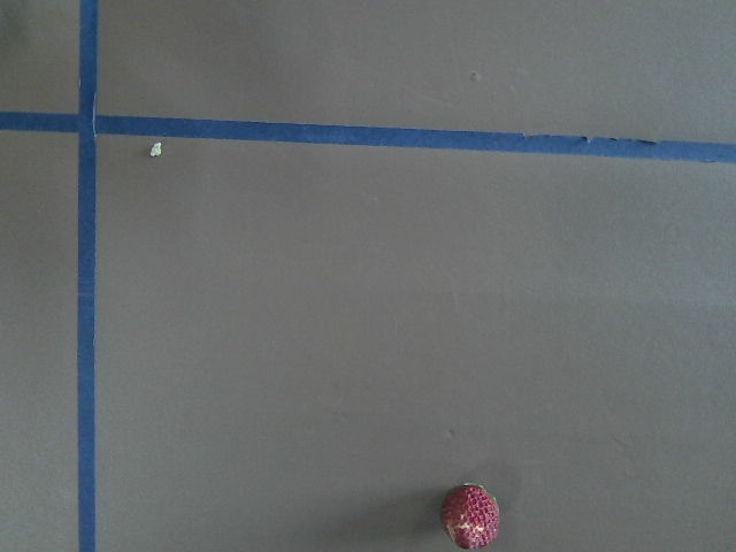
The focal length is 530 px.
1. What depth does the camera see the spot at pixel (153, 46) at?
about 0.281 metres
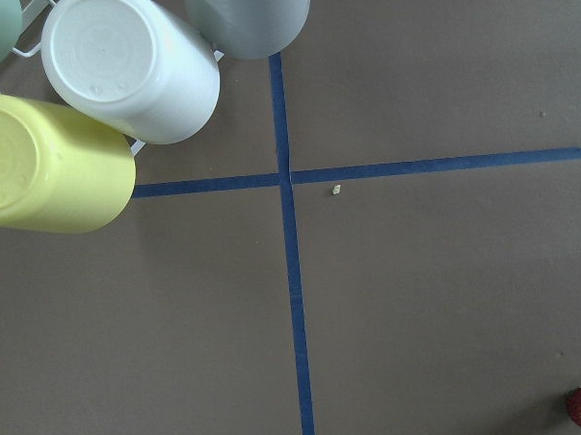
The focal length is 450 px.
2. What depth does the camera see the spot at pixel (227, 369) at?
about 0.350 metres
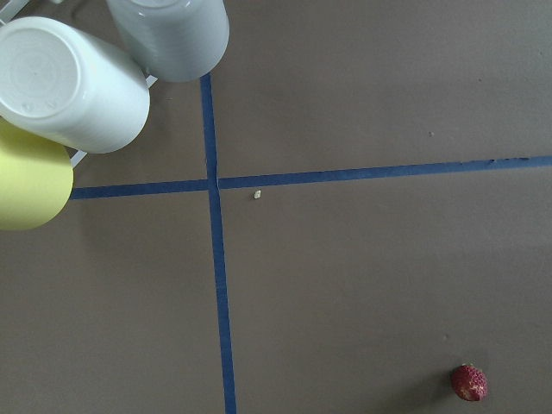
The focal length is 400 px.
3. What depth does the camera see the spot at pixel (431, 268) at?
about 0.374 metres
